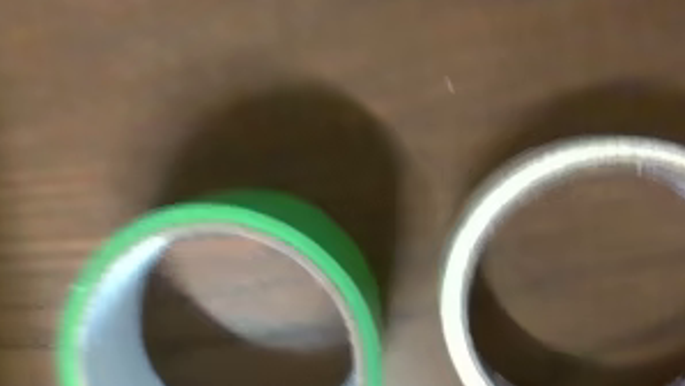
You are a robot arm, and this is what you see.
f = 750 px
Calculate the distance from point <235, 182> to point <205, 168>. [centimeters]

They're about 1.1 centimeters apart.

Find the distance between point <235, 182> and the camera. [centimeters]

It's roughly 24.1 centimeters from the lens.

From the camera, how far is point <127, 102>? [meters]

Looks like 0.242 meters.

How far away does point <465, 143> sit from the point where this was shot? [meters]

0.236 meters.

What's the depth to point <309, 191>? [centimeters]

I'd estimate 24.0 centimeters.

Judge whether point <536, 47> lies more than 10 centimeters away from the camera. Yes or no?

yes

